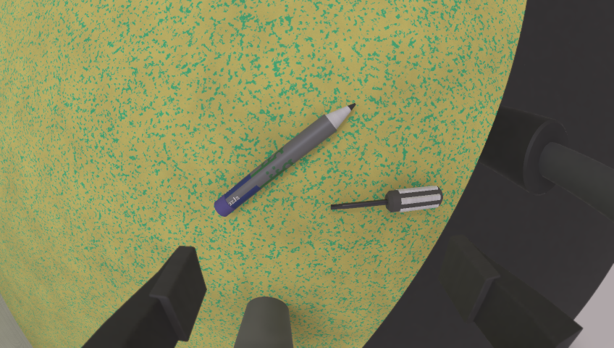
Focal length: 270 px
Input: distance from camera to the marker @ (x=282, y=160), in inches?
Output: 8.1 in
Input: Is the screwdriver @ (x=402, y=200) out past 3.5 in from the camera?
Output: Yes
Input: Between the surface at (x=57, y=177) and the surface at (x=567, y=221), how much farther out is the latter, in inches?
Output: 43.6 in
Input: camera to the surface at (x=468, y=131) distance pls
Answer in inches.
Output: 8.7 in
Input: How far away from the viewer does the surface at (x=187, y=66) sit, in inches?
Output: 7.6 in
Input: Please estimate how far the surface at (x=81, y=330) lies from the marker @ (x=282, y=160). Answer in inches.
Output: 20.8 in
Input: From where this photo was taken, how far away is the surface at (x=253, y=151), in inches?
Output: 8.6 in
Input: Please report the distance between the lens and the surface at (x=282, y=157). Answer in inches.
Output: 8.1 in
